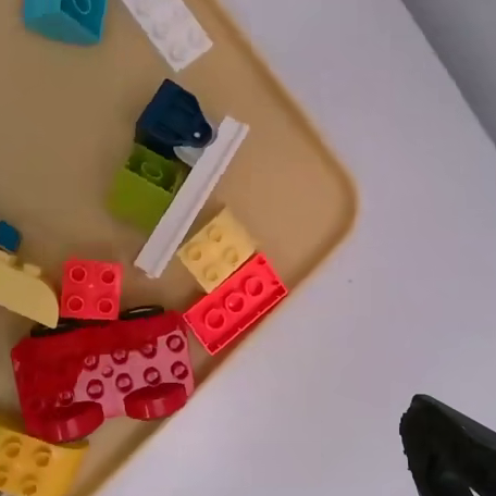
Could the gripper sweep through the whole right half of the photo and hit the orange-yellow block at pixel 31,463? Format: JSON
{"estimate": "no"}
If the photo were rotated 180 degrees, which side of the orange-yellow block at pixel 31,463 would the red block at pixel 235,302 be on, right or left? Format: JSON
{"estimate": "left"}
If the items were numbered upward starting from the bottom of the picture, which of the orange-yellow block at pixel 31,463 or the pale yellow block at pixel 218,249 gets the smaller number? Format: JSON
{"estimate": "the orange-yellow block"}
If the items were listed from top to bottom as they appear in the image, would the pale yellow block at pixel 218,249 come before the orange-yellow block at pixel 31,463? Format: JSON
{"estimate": "yes"}
